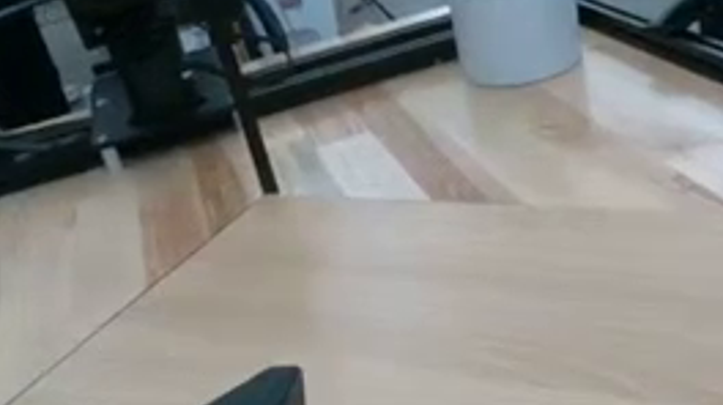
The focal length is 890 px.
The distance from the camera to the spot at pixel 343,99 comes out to 72.3 centimetres.
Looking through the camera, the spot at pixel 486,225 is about 36.7 centimetres away.
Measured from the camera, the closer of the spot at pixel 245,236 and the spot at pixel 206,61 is the spot at pixel 245,236.
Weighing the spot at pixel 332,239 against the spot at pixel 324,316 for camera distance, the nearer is the spot at pixel 324,316.
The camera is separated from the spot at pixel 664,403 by 24.8 centimetres.
